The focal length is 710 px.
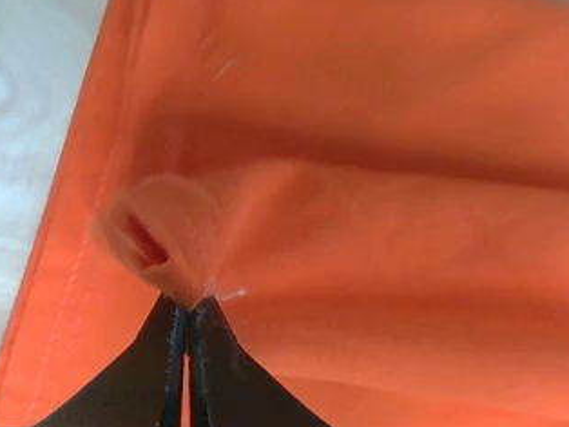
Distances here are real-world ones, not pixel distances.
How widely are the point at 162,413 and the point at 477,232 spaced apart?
149 millimetres

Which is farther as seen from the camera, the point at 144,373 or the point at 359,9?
the point at 359,9

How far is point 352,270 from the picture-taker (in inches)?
8.24

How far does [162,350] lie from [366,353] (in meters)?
0.119

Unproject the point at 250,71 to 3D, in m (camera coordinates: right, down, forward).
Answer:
(-0.010, -0.039, 0.195)

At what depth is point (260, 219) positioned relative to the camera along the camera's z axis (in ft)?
0.657

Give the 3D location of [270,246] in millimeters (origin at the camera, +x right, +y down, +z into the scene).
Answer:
(-4, 9, 202)

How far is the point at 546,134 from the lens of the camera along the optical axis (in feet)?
0.706

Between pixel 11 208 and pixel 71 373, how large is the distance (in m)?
0.054

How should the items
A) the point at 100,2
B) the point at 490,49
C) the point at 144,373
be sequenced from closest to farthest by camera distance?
the point at 144,373
the point at 100,2
the point at 490,49

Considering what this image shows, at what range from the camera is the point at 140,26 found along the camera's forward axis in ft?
0.608

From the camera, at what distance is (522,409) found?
0.772 feet

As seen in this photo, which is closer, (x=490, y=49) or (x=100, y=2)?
(x=100, y=2)

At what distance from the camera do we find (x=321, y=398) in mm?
219

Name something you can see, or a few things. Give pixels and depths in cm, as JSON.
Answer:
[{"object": "bright orange cloth t-shirt", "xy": [470, 194], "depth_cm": 21.2}]

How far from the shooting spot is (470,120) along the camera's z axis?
209 mm

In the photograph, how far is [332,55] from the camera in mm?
198

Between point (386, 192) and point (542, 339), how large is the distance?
7.1 centimetres
